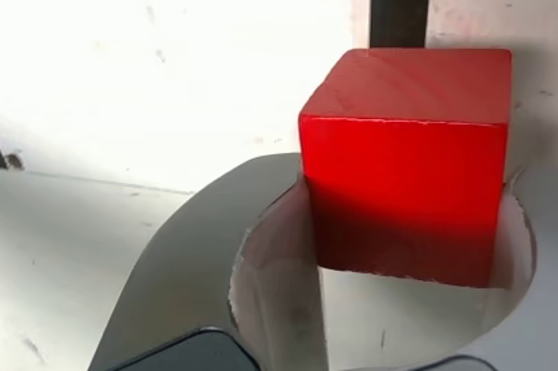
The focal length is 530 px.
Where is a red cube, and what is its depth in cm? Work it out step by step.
Position in the image: (405, 126)
Edge pixels: (302, 155), (503, 169)
Apparent span = √((503 − 302)² + (169 − 155)²) = 201 px
Actual span ≈ 4.0 cm
Distance = focal length × actual span / apparent span = 530 × 4.0 / 201 = 10.5 cm
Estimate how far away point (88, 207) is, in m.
0.25
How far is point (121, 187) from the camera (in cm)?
23.7
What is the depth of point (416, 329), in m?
0.24
